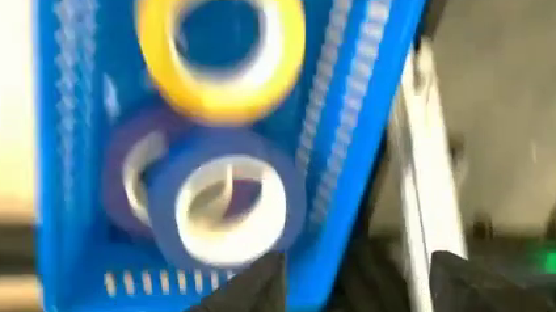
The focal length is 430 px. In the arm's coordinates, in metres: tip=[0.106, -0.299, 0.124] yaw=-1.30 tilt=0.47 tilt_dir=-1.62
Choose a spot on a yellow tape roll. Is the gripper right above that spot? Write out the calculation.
Yellow tape roll: pixel (232, 98)
Spot straight below the gripper: (258, 162)
Error right in the image ≈ -0.005 m
Error up in the image ≈ 0.023 m
Image right, in the arm's axes = (cos(yaw), sin(yaw)) = (cos(-1.30), sin(-1.30)) = (0.267, -0.964)
Image up, in the arm's axes = (-sin(yaw), cos(yaw)) = (0.964, 0.267)
Move = error right × image right + error up × image up = -0.005 × (0.267, -0.964) + 0.023 × (0.964, 0.267) = (0.021, 0.011) m
Goal = tip + move = (0.106, -0.299) + (0.021, 0.011) = (0.127, -0.288) m
Distance to move = √(0.021² + 0.011²) = 0.024 m
Lined up (within 0.02 m)? 0.024 ≥ 0.02, so no
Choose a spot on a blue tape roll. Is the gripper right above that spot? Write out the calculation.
Blue tape roll: pixel (218, 155)
Spot straight below the gripper: (258, 162)
Error right in the image ≈ -0.015 m
Error up in the image ≈ 0.005 m
Image right, in the arm's axes = (cos(yaw), sin(yaw)) = (cos(-1.30), sin(-1.30)) = (0.267, -0.964)
Image up, in the arm's axes = (-sin(yaw), cos(yaw)) = (0.964, 0.267)
Move = error right × image right + error up × image up = -0.015 × (0.267, -0.964) + 0.005 × (0.964, 0.267) = (0.001, 0.016) m
Goal = tip + move = (0.106, -0.299) + (0.001, 0.016) = (0.107, -0.283) m
Distance to move = √(0.001² + 0.016²) = 0.016 m
Lined up (within 0.02 m)? 0.016 < 0.02, so yes
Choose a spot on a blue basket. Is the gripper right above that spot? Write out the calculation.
Blue basket: pixel (113, 286)
Spot straight below the gripper: (258, 162)
Error right in the image ≈ -0.065 m
Error up in the image ≈ -0.046 m
Image right, in the arm's axes = (cos(yaw), sin(yaw)) = (cos(-1.30), sin(-1.30)) = (0.267, -0.964)
Image up, in the arm's axes = (-sin(yaw), cos(yaw)) = (0.964, 0.267)
Move = error right × image right + error up × image up = -0.065 × (0.267, -0.964) + (-0.046) × (0.964, 0.267) = (-0.062, 0.050) m
Goal = tip + move = (0.106, -0.299) + (-0.062, 0.050) = (0.044, -0.249) m
Distance to move = √((-0.062)² + 0.050²) = 0.080 m
Lined up (within 0.02 m)? 0.080 ≥ 0.02, so no
